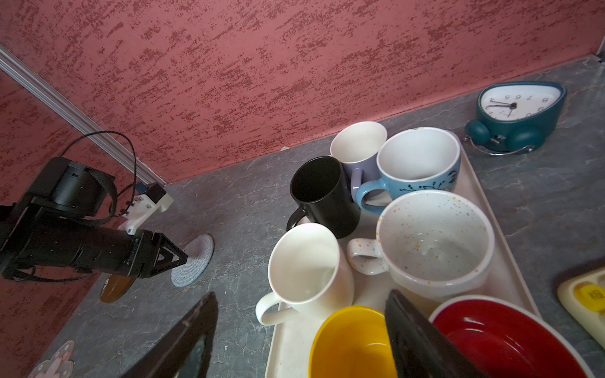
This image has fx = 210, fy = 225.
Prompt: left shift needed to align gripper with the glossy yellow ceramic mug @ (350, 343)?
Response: No

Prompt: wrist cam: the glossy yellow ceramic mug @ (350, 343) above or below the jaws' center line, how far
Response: 5.5 in down

